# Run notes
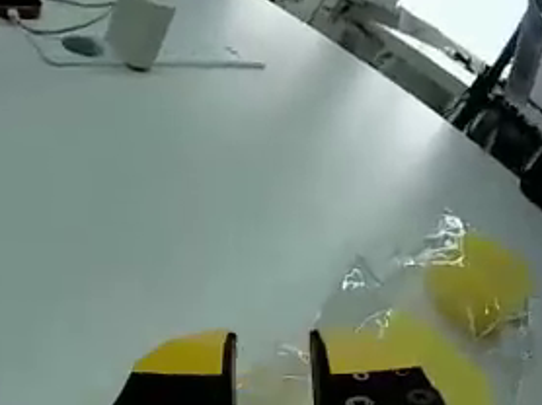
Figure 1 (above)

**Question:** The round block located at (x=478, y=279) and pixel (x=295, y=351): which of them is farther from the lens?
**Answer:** round block located at (x=478, y=279)

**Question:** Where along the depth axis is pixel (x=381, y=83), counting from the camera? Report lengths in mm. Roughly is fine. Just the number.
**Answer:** 781

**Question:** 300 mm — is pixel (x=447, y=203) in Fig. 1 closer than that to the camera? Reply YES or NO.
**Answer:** NO

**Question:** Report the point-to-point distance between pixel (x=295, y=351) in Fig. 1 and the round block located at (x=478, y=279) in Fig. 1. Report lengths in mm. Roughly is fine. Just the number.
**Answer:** 146

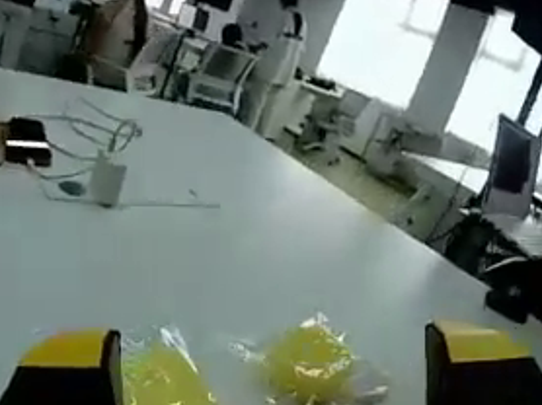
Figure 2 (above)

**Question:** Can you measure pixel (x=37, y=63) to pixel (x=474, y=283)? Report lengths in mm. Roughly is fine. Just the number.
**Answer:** 3112

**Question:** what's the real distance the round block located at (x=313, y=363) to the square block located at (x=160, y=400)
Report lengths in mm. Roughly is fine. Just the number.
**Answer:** 153

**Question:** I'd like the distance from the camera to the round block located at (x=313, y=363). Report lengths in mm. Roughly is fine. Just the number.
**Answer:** 359

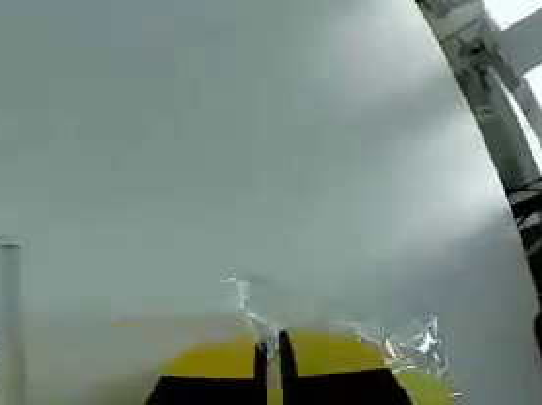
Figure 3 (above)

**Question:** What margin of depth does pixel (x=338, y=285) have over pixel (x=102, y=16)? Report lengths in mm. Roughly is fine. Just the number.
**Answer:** 50

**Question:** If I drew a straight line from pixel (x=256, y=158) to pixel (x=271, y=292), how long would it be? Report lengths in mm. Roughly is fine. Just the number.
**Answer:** 62

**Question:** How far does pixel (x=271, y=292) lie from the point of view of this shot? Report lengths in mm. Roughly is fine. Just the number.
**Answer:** 164

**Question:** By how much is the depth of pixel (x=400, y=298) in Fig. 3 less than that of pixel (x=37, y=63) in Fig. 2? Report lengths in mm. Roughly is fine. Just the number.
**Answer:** 2406

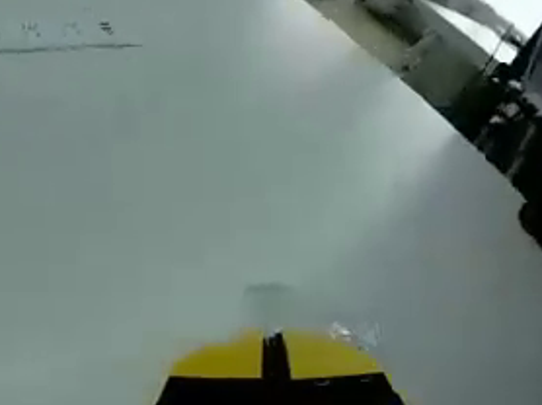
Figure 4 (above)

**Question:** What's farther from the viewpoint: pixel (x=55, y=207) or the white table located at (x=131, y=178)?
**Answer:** white table located at (x=131, y=178)

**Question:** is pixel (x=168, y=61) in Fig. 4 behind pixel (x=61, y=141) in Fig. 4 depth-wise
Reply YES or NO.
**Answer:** YES

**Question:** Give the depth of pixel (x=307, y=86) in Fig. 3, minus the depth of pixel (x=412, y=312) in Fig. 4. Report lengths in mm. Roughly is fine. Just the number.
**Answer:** -57

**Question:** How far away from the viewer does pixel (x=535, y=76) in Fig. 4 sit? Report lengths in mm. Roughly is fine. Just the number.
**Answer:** 633

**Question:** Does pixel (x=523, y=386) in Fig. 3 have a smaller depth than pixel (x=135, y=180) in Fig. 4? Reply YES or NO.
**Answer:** NO

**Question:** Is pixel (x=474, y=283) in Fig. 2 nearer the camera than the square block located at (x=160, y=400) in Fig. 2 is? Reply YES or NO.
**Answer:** NO

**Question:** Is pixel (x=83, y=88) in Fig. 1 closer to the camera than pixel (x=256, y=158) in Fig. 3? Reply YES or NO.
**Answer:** NO

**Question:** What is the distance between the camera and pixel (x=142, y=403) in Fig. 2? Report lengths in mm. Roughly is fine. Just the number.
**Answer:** 246

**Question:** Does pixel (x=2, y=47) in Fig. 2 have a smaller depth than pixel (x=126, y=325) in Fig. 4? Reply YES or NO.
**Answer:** NO

